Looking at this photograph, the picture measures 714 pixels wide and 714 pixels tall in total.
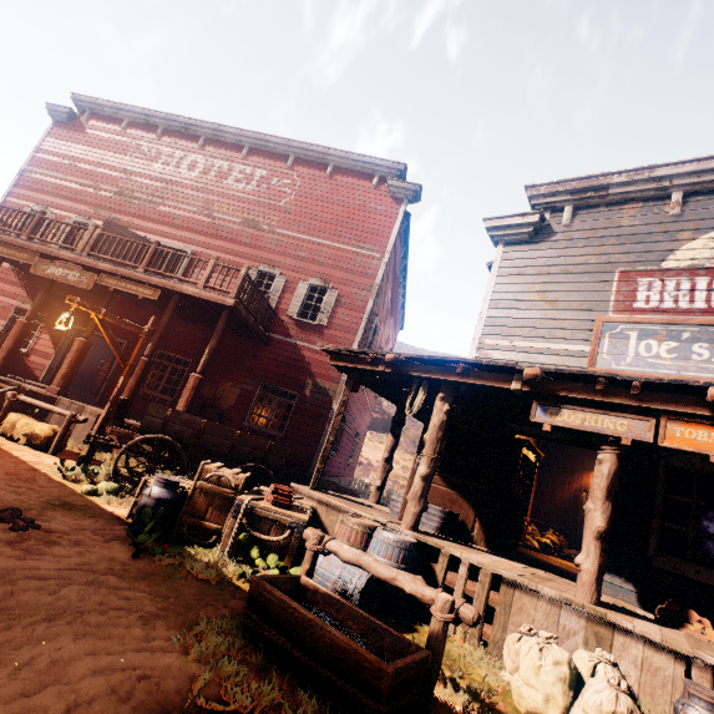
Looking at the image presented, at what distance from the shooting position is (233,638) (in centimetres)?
323

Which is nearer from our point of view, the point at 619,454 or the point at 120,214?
the point at 619,454

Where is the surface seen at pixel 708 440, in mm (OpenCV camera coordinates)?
(4016, 954, 4404)

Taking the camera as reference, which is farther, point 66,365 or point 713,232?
point 66,365

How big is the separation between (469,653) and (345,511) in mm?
2736

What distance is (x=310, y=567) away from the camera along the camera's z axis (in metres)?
4.12

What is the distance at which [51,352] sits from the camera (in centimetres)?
1465

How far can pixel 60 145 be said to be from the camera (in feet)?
57.7

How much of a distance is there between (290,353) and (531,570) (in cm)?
981

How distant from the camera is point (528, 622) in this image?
15.5 feet

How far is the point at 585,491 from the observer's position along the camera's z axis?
43.0 feet

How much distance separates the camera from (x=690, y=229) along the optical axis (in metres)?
7.21

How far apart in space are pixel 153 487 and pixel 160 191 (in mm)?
14770

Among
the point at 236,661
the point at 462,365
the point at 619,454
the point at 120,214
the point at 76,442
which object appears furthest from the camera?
the point at 120,214

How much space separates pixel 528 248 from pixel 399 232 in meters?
7.22

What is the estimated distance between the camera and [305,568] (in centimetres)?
411

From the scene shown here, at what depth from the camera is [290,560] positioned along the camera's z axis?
5167 millimetres

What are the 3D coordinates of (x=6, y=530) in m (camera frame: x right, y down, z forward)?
(-3.59, 1.78, 4.21)

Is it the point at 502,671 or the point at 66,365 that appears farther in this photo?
the point at 66,365

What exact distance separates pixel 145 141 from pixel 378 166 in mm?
10022

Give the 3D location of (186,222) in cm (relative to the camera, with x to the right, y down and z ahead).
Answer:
(-661, -523, 1581)

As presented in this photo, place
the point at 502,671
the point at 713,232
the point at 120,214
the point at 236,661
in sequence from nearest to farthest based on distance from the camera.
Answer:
1. the point at 236,661
2. the point at 502,671
3. the point at 713,232
4. the point at 120,214

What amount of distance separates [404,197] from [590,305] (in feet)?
30.9
